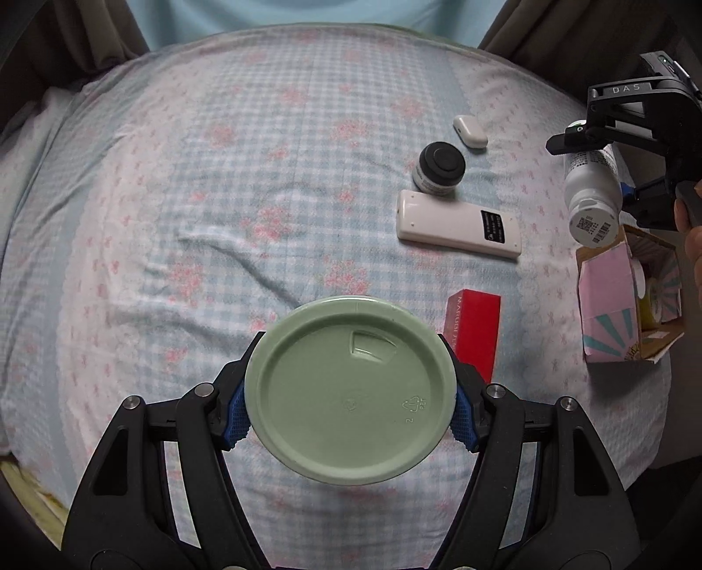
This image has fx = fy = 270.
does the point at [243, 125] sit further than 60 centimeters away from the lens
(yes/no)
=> No.
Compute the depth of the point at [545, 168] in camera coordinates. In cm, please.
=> 36.6 centimeters.
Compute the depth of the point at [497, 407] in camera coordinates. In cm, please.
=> 6.9 centimeters.
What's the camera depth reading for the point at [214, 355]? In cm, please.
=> 21.6 centimeters.
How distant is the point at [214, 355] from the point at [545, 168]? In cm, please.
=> 56.2 centimeters.
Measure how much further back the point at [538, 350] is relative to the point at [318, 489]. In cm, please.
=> 6.8 centimeters.
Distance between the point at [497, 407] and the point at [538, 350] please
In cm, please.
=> 26.8 centimeters.
